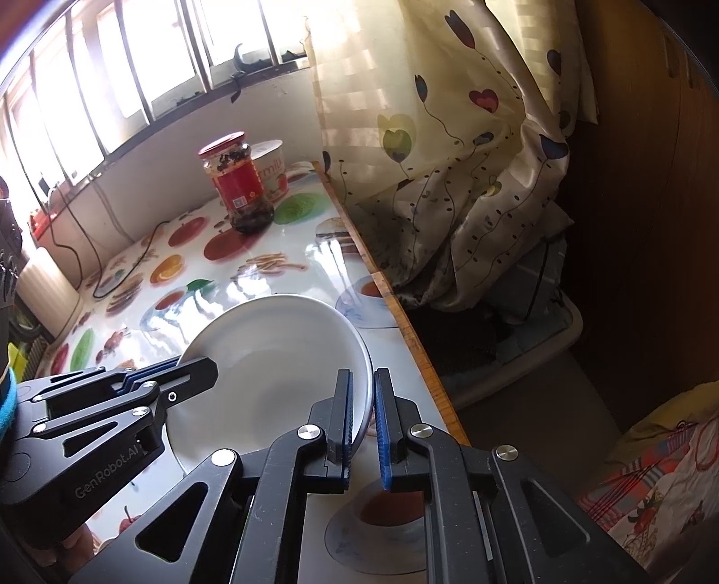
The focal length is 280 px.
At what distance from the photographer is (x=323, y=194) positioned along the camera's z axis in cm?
38.7

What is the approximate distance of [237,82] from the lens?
363 millimetres

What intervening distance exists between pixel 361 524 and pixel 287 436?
0.104m

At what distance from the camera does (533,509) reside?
0.046 meters

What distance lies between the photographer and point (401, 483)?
64mm

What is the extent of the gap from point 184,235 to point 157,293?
0.503 ft

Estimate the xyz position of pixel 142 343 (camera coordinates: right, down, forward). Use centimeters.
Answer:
(-26.1, 4.6, 25.6)

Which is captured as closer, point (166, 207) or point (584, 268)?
point (166, 207)

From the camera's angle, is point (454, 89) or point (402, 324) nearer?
point (402, 324)

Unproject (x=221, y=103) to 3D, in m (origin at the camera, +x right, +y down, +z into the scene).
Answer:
(-0.267, -0.390, 0.380)

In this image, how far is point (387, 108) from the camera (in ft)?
1.013

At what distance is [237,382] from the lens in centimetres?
15.0

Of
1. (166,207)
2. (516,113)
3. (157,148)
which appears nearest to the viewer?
(516,113)

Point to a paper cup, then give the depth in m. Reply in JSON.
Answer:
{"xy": [270, 169], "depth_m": 0.366}

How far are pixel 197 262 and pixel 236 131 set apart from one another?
0.981ft

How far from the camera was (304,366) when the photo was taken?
5.86 inches

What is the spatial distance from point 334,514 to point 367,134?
448mm

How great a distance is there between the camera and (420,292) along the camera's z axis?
46.3cm
